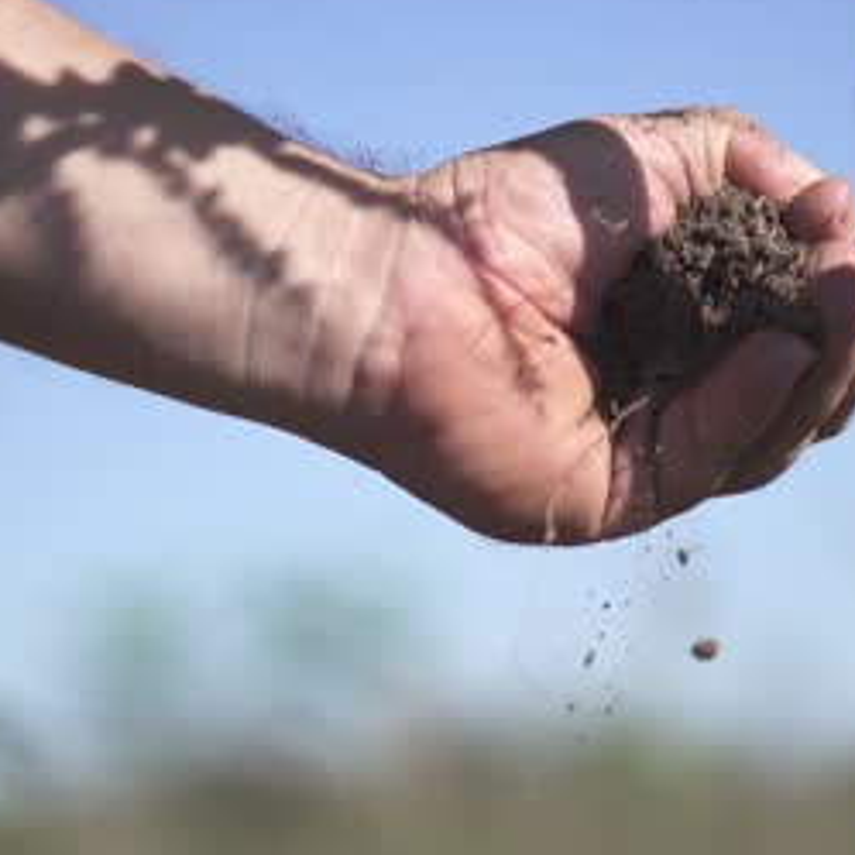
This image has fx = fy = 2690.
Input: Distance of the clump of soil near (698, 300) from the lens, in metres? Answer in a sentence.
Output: The camera is separated from the clump of soil near (698, 300) by 0.582m.
